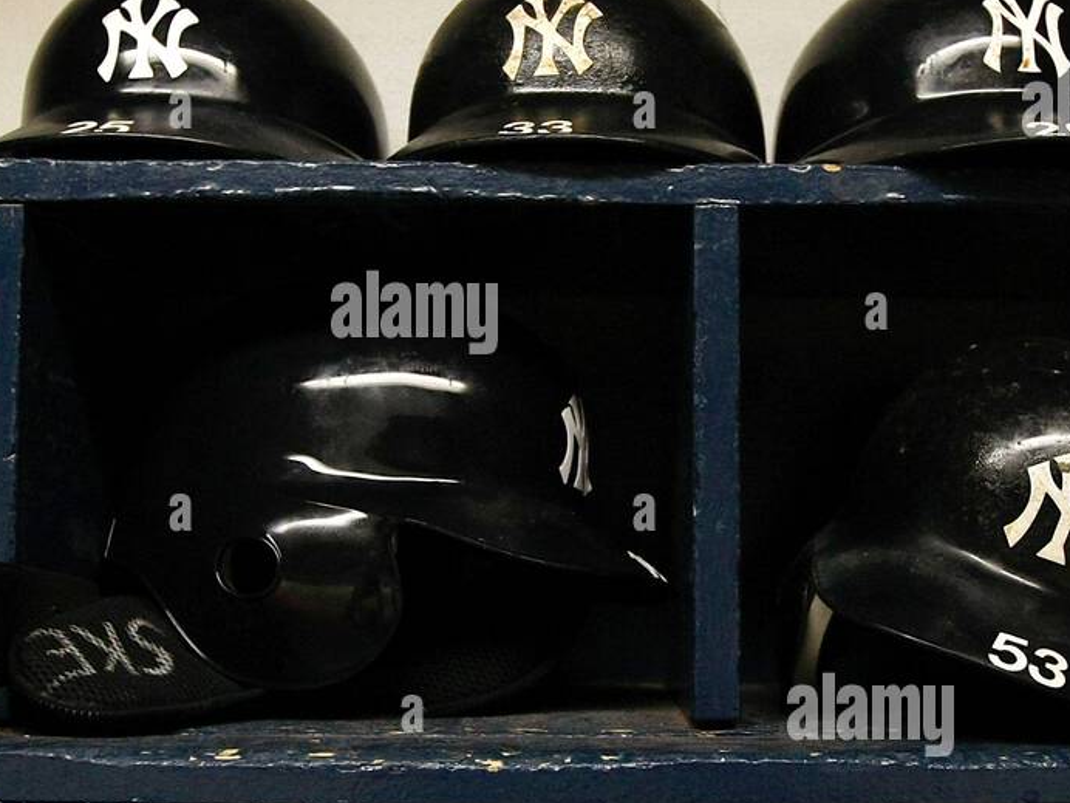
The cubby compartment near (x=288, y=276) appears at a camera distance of 100 cm.
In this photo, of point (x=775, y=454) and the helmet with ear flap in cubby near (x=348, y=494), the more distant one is point (x=775, y=454).
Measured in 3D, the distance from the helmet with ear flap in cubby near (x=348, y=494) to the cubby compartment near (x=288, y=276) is 18 cm.
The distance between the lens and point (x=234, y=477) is 89 cm.
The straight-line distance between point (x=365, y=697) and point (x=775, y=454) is 30 cm.
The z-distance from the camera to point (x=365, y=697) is 90 cm.
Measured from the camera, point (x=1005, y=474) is 86 cm away.
